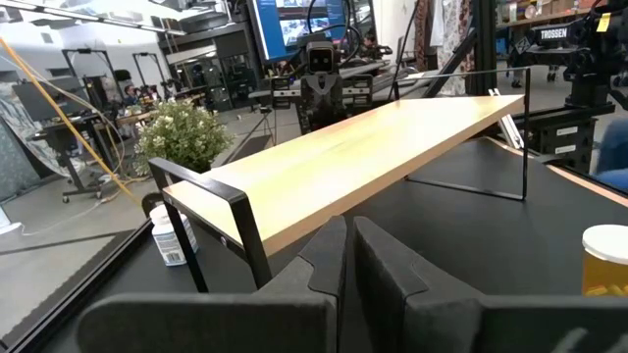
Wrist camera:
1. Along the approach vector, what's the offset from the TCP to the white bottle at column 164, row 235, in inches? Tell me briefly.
The white bottle at column 164, row 235 is 11.7 inches ahead.
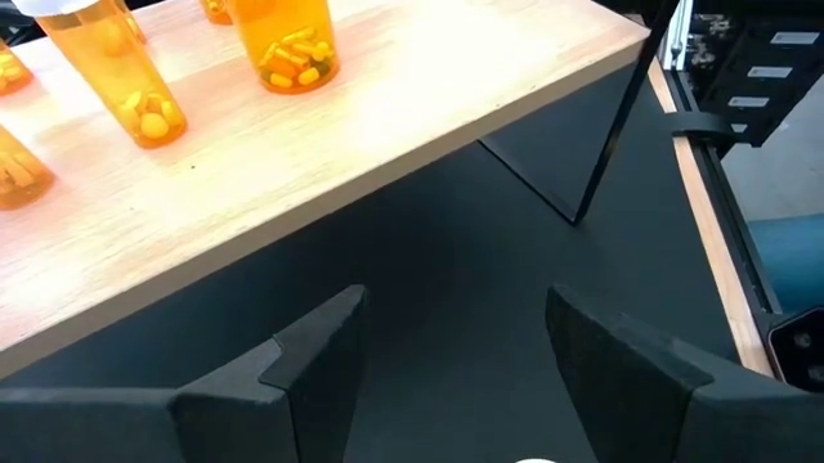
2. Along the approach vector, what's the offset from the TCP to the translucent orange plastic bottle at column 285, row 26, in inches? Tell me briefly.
The translucent orange plastic bottle at column 285, row 26 is 3.6 inches ahead.
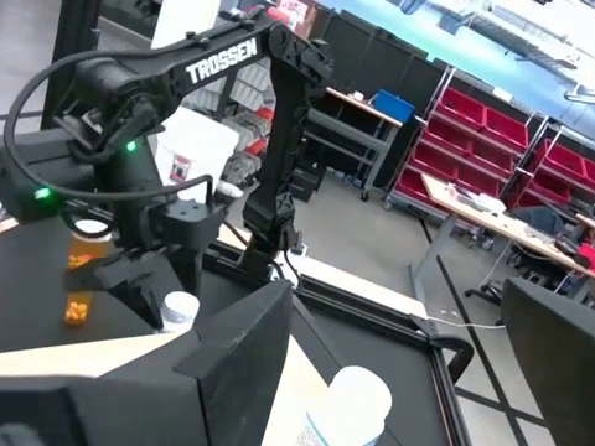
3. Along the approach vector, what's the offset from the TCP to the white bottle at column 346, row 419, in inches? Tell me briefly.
The white bottle at column 346, row 419 is 3.4 inches ahead.
